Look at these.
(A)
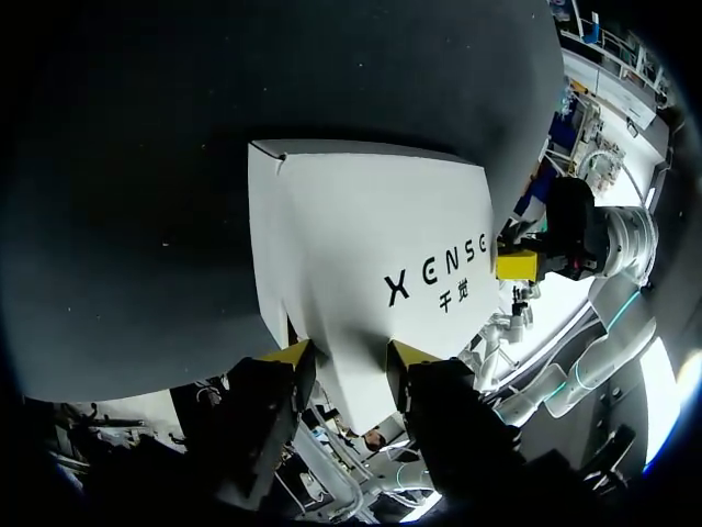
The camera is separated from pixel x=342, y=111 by 11.9 cm.
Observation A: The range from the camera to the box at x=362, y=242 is 10.7 cm.
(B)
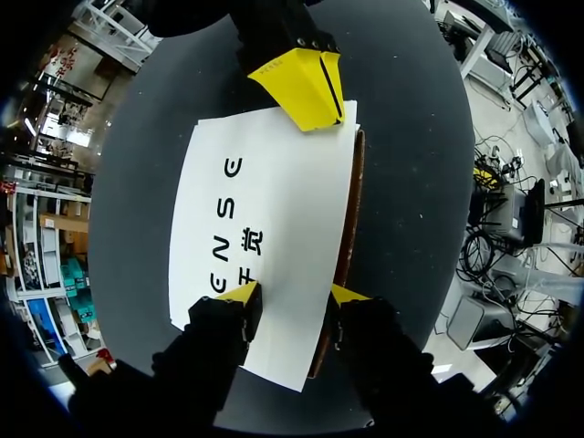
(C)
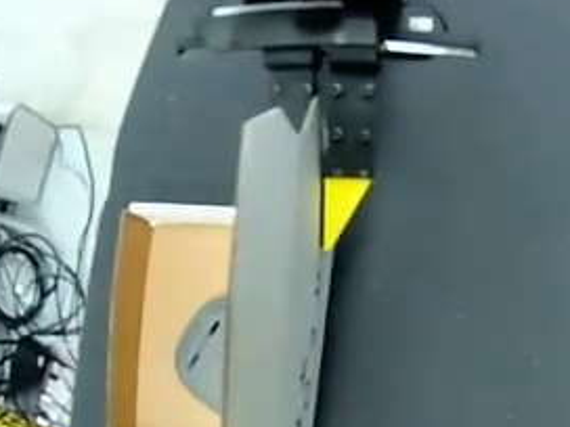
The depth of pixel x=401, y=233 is 31.6 cm.
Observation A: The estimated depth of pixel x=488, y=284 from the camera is 21.6 cm.
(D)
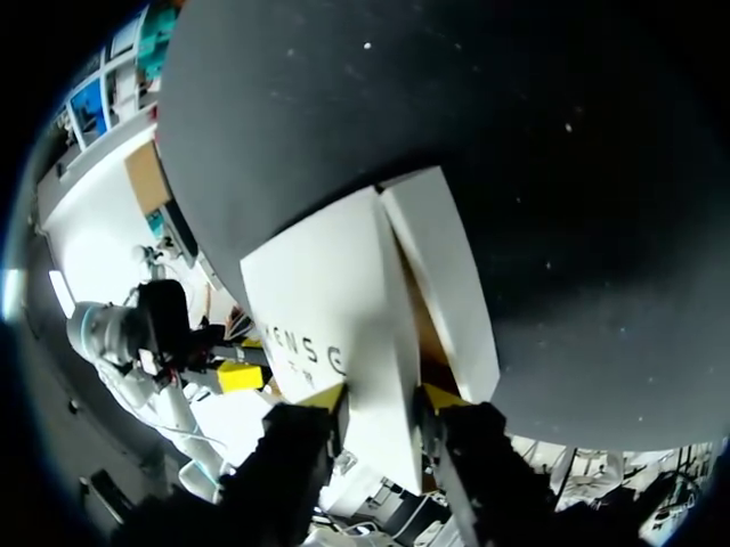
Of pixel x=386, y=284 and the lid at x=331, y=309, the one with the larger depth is the lid at x=331, y=309.
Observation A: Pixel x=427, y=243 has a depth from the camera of 13.8 cm.
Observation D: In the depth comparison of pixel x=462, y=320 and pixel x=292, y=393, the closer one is pixel x=462, y=320.
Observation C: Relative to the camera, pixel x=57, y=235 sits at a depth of 105.5 cm.
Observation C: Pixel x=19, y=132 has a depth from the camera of 95.3 cm.
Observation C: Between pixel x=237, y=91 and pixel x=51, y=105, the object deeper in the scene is pixel x=51, y=105.
